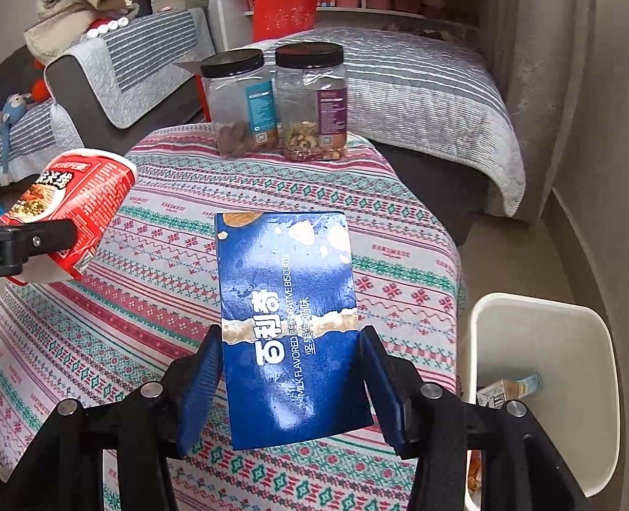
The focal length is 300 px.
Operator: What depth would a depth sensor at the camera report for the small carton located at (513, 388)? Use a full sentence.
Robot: The small carton located at (513, 388) sits 30.2 cm from the camera.
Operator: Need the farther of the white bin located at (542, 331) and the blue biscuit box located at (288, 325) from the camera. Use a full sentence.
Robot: Of the white bin located at (542, 331) and the blue biscuit box located at (288, 325), the one farther from the camera is the white bin.
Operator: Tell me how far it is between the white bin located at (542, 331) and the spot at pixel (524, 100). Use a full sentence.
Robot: As the crow flies, the white bin located at (542, 331) to the spot at pixel (524, 100) is 47.2 cm.
